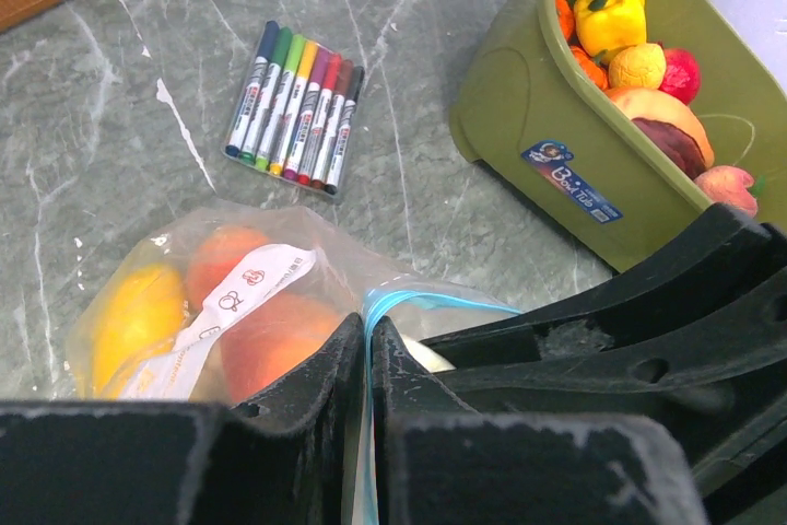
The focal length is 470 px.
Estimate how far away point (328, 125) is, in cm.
42.2
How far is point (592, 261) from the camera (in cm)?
56.8
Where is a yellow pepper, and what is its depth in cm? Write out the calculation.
Pixel: (596, 24)
Edge pixels: (576, 31), (645, 31)
Span in the image = 645 - 576 = 69 px
Real span ~ 7.2 cm
Depth = focal length * real span / span in the image = 470 * 7.2 / 69 = 49.0 cm
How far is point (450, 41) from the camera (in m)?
0.548
